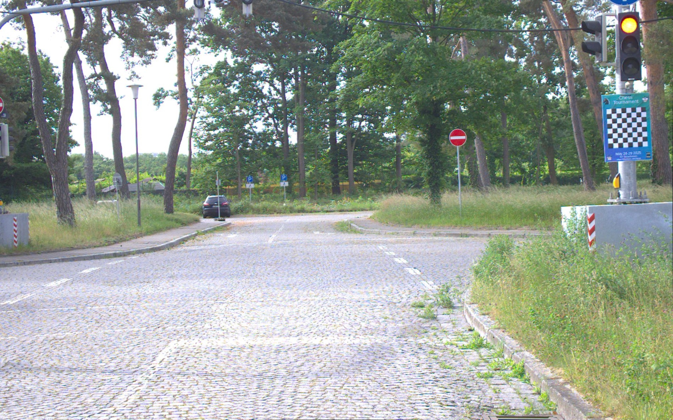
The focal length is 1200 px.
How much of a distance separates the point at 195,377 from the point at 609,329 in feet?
11.0

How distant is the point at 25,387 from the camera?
31.6 ft

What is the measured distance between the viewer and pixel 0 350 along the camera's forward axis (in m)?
12.2

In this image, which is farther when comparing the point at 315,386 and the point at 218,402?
the point at 315,386

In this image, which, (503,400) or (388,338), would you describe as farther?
(388,338)

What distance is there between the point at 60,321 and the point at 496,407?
7768mm

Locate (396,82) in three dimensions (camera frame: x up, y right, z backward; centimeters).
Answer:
(493, 248, -4810)

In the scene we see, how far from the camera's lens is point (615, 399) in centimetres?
757

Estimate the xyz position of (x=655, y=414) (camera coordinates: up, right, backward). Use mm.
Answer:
(-1215, 1883, -7035)

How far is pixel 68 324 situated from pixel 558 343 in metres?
7.00

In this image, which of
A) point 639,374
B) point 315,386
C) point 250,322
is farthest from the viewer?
point 250,322

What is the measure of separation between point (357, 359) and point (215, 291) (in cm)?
751

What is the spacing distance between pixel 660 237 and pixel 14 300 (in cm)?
970

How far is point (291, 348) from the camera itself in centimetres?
1147

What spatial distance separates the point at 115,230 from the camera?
126 feet

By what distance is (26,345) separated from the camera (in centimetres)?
1248

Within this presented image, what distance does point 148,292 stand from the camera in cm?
1840

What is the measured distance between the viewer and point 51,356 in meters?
11.4

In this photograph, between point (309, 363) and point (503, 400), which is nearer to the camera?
point (503, 400)

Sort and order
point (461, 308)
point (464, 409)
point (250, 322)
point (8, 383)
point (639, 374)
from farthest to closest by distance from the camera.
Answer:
1. point (461, 308)
2. point (250, 322)
3. point (8, 383)
4. point (464, 409)
5. point (639, 374)

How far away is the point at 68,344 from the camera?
12341 mm

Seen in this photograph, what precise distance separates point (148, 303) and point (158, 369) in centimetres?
647

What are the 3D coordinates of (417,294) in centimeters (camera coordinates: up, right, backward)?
(-123, 117, -1680)
